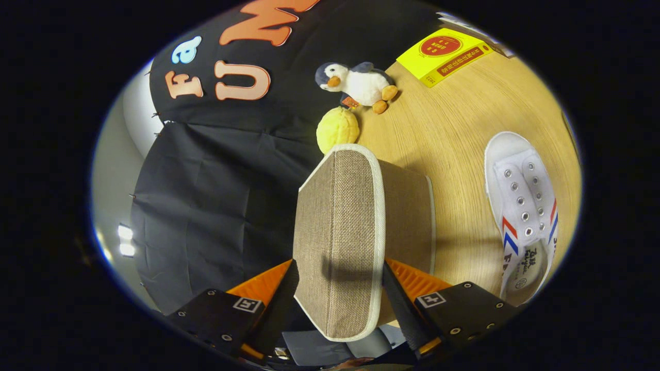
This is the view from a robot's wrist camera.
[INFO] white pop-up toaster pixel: White pop-up toaster not visible
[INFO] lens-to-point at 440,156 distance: 9.7 in
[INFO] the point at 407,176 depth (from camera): 8.7 in
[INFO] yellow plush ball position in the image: 338,129
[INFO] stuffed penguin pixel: 358,85
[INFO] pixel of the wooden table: 453,134
